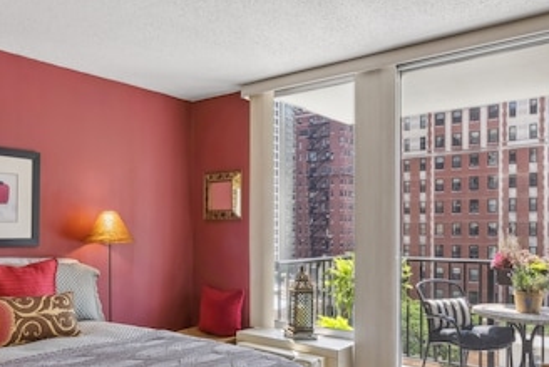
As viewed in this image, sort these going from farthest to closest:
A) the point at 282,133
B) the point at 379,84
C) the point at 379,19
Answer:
1. the point at 282,133
2. the point at 379,84
3. the point at 379,19

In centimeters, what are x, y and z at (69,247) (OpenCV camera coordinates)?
(-150, 46, 350)

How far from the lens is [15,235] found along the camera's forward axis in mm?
3141

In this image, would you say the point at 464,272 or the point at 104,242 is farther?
the point at 464,272

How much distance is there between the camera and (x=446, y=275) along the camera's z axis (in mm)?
4659

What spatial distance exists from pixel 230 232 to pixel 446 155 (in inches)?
76.8

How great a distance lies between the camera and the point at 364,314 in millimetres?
3468

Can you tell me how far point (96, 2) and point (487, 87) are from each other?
115 inches

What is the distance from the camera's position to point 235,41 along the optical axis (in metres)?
3.23

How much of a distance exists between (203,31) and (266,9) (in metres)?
0.45

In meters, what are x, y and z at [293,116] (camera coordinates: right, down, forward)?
(0.14, -0.53, 4.33)

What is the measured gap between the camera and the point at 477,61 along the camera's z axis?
356cm

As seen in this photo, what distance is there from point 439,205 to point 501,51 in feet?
5.25

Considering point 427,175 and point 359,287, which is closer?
point 359,287

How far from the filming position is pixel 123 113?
3.98 m

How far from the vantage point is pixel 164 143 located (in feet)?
14.2

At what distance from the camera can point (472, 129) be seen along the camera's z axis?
457cm

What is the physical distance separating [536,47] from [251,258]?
7.71 ft

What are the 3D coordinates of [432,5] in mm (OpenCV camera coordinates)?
(793, -894, 2855)

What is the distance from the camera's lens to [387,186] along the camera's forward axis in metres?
3.48

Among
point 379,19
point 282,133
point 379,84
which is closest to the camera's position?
point 379,19

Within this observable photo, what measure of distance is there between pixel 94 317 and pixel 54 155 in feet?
3.89

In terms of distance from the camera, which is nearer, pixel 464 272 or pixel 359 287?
pixel 359 287
